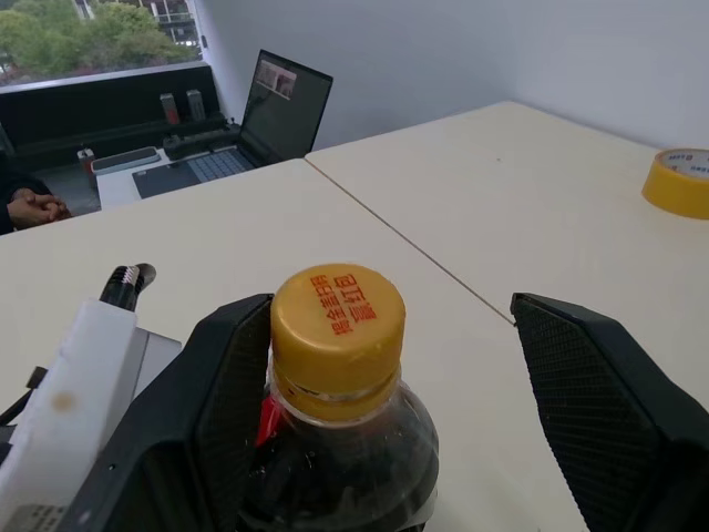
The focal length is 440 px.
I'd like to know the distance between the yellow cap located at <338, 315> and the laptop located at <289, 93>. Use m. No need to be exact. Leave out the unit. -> 0.88
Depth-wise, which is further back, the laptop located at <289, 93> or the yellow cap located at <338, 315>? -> laptop
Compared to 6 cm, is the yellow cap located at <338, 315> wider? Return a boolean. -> False
